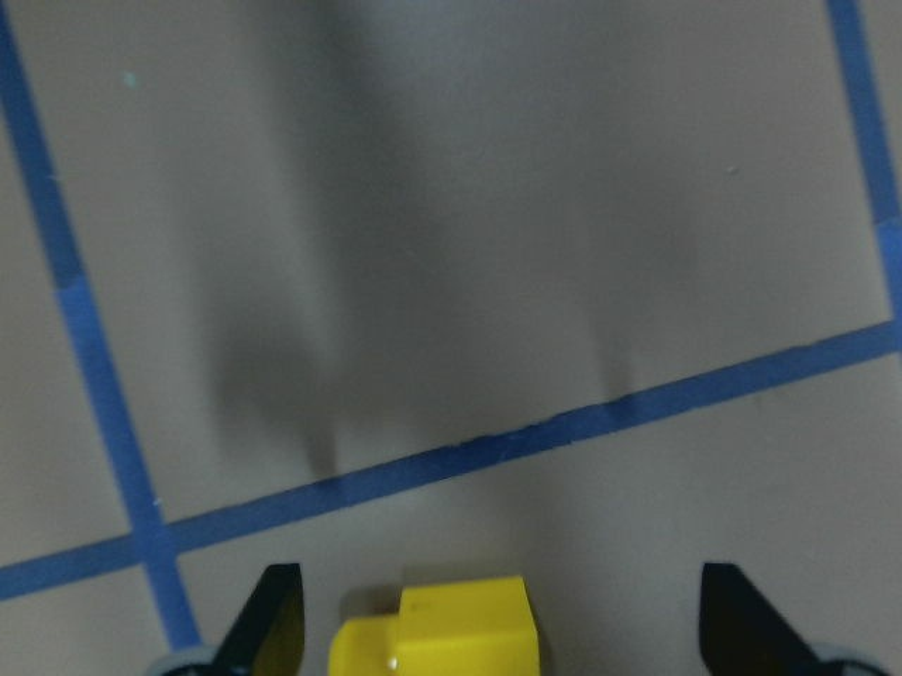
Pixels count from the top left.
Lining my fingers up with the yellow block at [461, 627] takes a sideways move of 1.1 cm left.
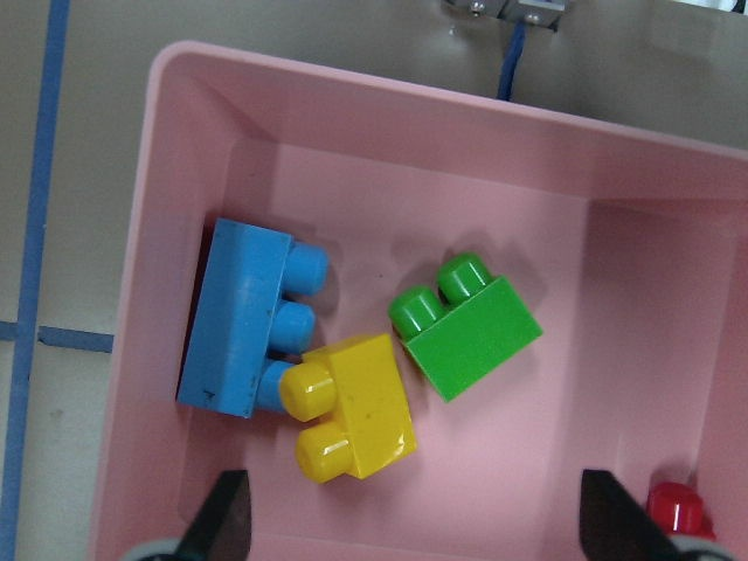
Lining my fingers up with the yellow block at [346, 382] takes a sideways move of 2.8 cm left.
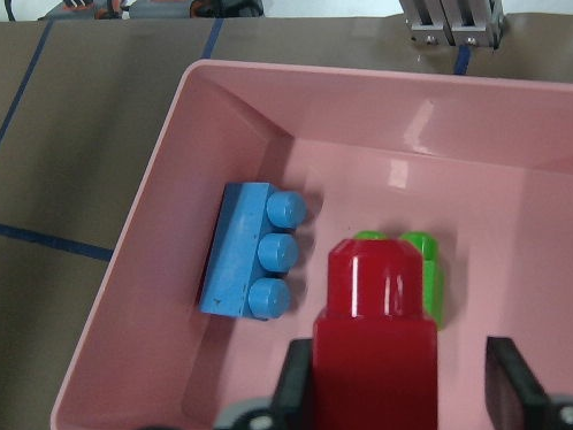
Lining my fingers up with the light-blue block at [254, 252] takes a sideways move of 8.6 cm left.
